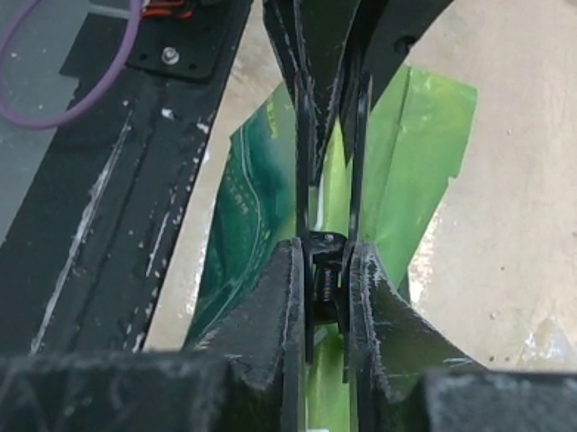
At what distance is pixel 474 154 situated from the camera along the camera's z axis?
444mm

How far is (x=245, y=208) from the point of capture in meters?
0.30

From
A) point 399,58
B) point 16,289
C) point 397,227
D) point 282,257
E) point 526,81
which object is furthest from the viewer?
point 526,81

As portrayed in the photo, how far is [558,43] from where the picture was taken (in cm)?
49.0

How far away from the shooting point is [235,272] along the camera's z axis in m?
0.30

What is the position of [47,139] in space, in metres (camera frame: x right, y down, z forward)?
(-0.177, -0.057, 0.439)

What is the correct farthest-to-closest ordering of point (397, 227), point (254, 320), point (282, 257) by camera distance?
point (397, 227), point (282, 257), point (254, 320)

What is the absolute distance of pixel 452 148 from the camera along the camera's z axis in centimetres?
26.6

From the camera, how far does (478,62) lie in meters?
0.48

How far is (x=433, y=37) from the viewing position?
491mm

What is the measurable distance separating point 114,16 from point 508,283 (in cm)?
37.9

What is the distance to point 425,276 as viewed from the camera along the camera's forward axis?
40.4 cm

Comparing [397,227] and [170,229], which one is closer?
[397,227]

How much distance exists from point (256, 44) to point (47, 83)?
0.17 m

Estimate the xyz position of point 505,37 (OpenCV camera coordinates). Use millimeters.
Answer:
(192, -158, 493)

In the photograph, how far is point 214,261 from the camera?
32.7 cm

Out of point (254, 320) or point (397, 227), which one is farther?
point (397, 227)

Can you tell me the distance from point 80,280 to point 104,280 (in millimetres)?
15

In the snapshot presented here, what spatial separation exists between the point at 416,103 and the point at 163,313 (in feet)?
0.74

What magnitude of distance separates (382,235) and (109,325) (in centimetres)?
21.5

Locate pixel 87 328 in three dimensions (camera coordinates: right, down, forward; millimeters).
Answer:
(-128, 71, 386)

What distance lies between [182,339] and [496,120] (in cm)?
29.3

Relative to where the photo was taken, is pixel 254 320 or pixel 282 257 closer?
pixel 254 320
